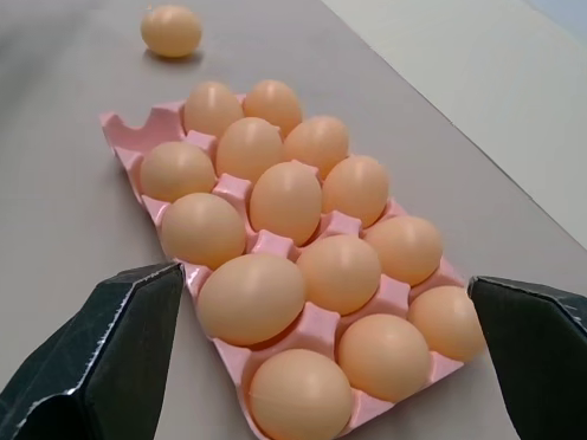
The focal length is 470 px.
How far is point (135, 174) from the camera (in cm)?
25.9
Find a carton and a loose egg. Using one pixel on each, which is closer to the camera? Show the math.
Carton: at (124, 130), depth ~ 28.6 cm
Loose egg: at (172, 30), depth ~ 37.1 cm
Depths: 28.6 < 37.1
Closer to the camera: carton
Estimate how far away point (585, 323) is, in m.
0.068
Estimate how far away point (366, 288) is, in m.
0.222
